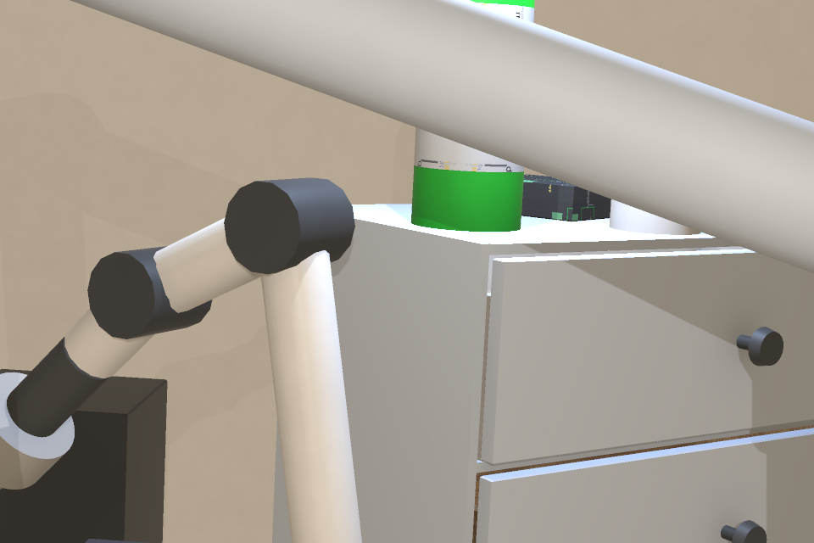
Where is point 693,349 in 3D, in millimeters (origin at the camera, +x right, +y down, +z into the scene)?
(197, 53, 1008)

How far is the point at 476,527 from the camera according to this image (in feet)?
3.061

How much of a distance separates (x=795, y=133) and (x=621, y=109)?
7.4cm

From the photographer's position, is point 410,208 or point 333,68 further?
point 410,208

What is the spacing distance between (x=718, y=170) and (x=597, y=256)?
338mm

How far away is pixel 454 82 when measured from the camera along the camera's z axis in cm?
62.5

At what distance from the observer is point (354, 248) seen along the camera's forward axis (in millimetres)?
1020

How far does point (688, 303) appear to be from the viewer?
39.34 inches

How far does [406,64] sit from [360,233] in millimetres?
392

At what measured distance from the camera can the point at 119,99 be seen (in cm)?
379.4

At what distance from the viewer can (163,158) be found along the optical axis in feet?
12.576

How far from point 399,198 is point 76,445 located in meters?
1.231

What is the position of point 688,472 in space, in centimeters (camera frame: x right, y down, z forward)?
(19.6, 14.0, 102.2)

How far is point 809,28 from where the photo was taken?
4.074 metres

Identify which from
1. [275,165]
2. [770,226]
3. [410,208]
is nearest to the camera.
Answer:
[770,226]

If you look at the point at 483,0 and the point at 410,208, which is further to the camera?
the point at 410,208

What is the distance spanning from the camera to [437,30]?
626 millimetres

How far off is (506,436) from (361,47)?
0.363 m

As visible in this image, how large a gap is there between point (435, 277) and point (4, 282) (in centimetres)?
305.8

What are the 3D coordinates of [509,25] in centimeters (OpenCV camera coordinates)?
(4.4, -10.6, 63.2)

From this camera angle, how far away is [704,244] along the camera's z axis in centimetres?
101.7

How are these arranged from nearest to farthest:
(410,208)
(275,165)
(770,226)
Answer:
(770,226) → (410,208) → (275,165)
